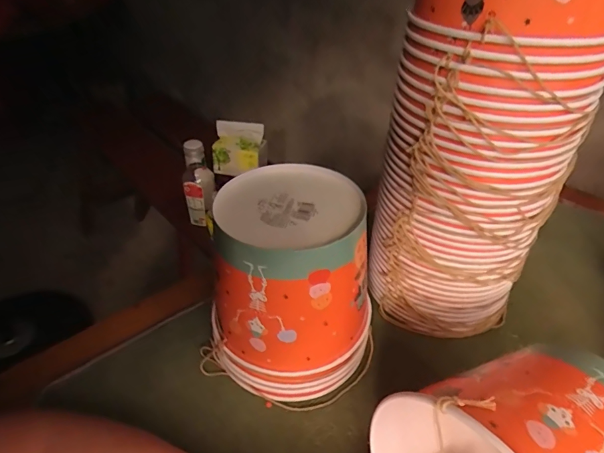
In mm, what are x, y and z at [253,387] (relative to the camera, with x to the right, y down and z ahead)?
(-46, 154, 383)

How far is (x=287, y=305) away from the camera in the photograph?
323mm

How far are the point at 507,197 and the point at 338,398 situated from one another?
240 mm

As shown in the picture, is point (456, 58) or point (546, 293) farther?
point (546, 293)

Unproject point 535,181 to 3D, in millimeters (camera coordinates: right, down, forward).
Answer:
(195, -37, 334)

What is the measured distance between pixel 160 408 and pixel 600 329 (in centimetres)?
48.9

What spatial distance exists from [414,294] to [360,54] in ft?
2.838

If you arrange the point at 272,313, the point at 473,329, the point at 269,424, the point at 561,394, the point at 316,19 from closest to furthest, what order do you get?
the point at 561,394, the point at 272,313, the point at 269,424, the point at 473,329, the point at 316,19

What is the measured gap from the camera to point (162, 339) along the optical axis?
427 mm

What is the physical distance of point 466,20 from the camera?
0.906ft

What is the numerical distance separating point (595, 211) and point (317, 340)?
552 millimetres

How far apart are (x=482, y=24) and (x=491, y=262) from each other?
21.2 cm

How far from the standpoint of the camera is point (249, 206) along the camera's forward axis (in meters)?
0.346

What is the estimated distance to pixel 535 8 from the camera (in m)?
0.255

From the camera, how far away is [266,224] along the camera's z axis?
0.335 meters

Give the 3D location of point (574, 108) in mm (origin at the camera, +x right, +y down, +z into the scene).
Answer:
(202, -87, 296)

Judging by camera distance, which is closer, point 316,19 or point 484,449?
point 484,449

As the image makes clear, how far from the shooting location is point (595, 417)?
231mm

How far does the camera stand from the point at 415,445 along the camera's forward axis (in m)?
0.316

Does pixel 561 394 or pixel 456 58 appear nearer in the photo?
pixel 561 394

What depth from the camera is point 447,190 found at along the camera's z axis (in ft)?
1.130

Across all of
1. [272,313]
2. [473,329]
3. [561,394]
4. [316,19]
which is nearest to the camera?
[561,394]

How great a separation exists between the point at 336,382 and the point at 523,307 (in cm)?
25.3
